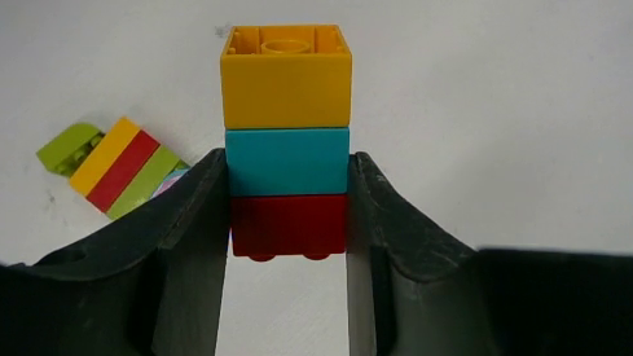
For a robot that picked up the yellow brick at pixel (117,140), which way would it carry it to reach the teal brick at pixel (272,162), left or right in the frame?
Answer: right
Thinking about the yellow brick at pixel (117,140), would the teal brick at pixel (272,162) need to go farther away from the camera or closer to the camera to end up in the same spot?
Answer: farther
